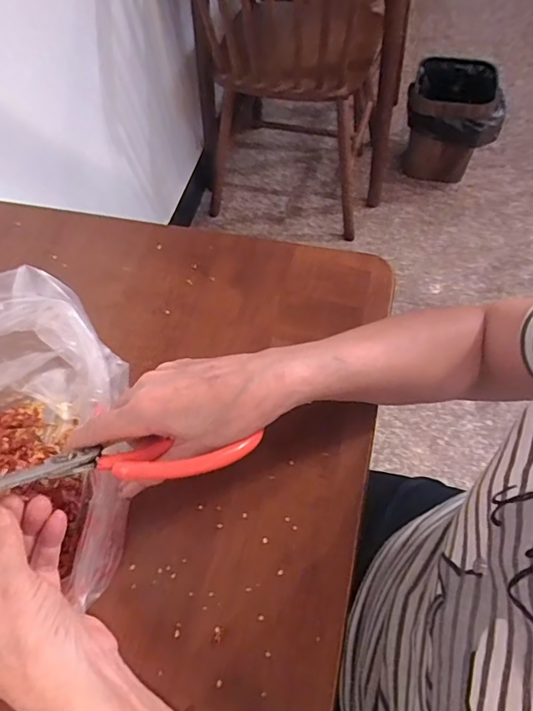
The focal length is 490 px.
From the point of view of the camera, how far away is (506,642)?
0.239 m

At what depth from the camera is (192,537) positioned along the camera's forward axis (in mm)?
364

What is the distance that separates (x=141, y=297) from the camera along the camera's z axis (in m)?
0.479

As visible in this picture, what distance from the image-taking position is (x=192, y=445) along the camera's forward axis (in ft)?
1.005

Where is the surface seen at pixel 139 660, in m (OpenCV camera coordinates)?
(-0.084, 0.201, 0.326)

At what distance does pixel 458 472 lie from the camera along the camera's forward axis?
1.134 m

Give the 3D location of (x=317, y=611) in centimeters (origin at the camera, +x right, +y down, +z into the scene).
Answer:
(3.5, 17.4, 33.6)

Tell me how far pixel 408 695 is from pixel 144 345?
0.337m

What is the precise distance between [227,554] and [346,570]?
0.279 feet

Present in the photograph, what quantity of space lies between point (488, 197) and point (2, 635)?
1615 millimetres

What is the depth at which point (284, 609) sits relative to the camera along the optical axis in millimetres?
336

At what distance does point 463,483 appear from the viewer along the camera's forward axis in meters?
1.126

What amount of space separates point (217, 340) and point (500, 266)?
122.6cm

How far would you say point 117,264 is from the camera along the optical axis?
1.639ft

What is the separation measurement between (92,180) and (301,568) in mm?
1151

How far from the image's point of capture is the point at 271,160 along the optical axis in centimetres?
171.7

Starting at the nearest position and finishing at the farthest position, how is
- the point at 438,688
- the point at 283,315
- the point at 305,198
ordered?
the point at 438,688
the point at 283,315
the point at 305,198

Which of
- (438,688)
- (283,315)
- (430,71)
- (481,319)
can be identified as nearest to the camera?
(438,688)

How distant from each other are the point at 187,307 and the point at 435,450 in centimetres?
87.9

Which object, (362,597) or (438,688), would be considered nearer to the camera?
(438,688)

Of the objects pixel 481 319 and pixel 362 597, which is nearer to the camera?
pixel 481 319

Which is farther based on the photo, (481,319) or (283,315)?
(283,315)

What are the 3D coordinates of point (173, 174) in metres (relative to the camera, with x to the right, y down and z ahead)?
(-0.268, -0.524, 1.427)
